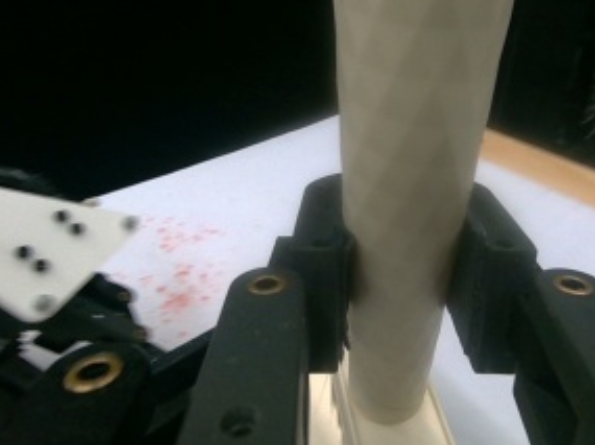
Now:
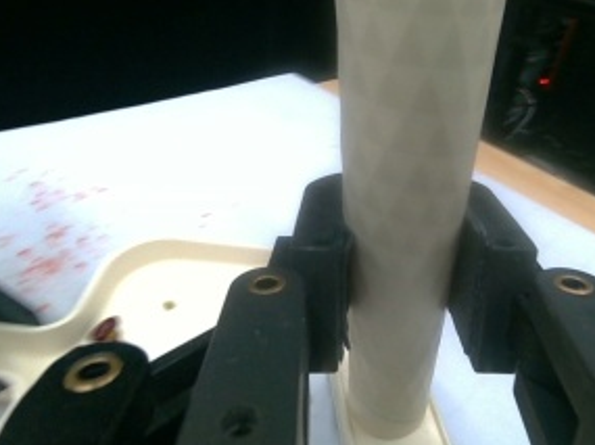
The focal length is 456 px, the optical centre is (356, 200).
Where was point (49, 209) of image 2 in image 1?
[175, 251]
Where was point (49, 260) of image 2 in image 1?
[180, 295]
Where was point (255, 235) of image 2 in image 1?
hidden
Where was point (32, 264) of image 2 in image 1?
[168, 299]
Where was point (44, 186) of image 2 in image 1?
[168, 232]
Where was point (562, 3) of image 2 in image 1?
out of view
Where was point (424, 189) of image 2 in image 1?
moved
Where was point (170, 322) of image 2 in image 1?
hidden
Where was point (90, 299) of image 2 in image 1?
hidden
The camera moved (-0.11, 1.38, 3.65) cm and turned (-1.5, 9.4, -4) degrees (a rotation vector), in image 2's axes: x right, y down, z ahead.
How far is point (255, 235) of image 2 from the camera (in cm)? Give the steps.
Same point in image 1: hidden, so can't triangulate
Depth ≈ 30.8 cm
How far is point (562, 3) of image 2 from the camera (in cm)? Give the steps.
Same point in image 1: out of view, so can't triangulate
Depth ≈ 99.3 cm
